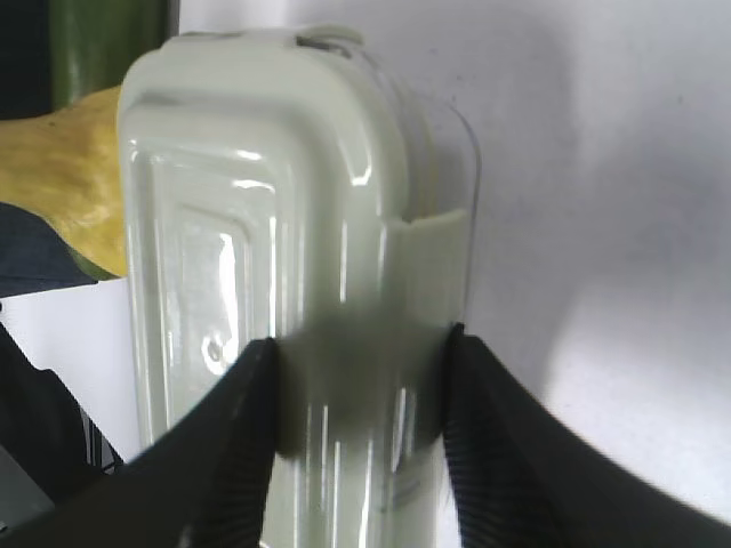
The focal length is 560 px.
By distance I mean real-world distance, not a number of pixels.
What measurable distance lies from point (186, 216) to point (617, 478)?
0.10 meters

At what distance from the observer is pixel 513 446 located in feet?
0.25

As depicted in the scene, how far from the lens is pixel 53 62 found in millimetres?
223

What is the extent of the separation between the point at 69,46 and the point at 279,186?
6.49 inches

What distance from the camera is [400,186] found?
9.2cm

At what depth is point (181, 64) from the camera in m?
0.12

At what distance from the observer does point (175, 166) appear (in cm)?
12.2

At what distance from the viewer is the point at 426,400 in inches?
4.22

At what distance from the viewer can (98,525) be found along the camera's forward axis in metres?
0.06

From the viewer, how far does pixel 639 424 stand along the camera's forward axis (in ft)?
0.41

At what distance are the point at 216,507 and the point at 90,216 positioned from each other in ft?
0.42

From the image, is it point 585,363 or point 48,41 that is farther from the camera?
point 48,41

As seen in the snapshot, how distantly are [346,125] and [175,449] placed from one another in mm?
55

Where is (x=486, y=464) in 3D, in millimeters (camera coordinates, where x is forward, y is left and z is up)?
(87, -18, -33)

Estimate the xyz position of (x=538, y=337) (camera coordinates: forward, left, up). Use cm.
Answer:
(14.0, -4.2, -2.1)

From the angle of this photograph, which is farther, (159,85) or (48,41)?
(48,41)

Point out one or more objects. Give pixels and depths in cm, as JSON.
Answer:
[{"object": "pear", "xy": [74, 171], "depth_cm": 16.1}, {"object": "lid", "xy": [264, 194], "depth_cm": 10.5}]

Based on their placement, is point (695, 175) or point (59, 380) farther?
point (59, 380)
